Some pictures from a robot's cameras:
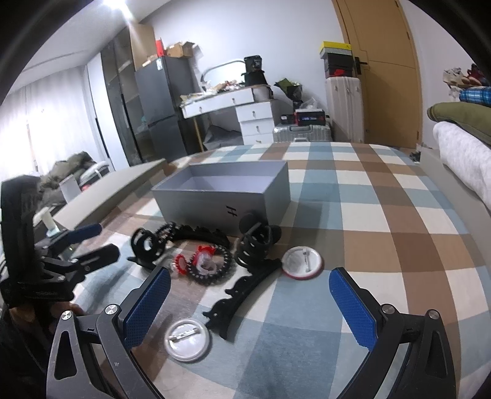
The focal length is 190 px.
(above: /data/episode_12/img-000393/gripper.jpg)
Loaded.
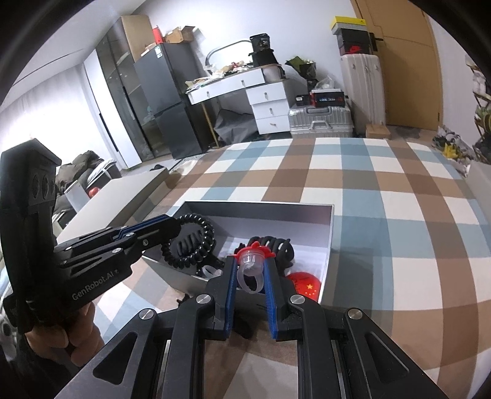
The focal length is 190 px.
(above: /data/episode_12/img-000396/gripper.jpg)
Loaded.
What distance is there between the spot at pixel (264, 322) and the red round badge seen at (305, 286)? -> 0.05 m
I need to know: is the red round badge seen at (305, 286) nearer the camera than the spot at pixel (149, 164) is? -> Yes
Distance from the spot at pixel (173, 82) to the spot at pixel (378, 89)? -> 1.89 m
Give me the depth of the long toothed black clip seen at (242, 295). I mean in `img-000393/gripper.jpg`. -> 0.16 m
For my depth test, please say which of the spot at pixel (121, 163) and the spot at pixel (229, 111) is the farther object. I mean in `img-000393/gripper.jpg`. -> The spot at pixel (121, 163)
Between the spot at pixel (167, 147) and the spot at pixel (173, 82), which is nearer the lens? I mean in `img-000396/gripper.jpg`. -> The spot at pixel (173, 82)
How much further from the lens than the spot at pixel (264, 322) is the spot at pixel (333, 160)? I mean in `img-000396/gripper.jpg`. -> 0.19 m
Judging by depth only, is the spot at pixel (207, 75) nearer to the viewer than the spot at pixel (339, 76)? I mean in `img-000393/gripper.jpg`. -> No
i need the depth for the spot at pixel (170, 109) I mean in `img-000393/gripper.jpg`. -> 1.75 m
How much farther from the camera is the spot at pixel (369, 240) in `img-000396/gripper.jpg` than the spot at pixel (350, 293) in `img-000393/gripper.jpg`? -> 0.11 m
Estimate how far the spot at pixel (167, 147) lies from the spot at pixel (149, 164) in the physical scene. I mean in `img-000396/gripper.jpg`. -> 0.44 m
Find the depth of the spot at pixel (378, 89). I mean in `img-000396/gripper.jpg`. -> 0.96 m
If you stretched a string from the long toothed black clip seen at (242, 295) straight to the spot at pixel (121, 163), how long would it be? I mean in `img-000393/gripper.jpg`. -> 3.36 m
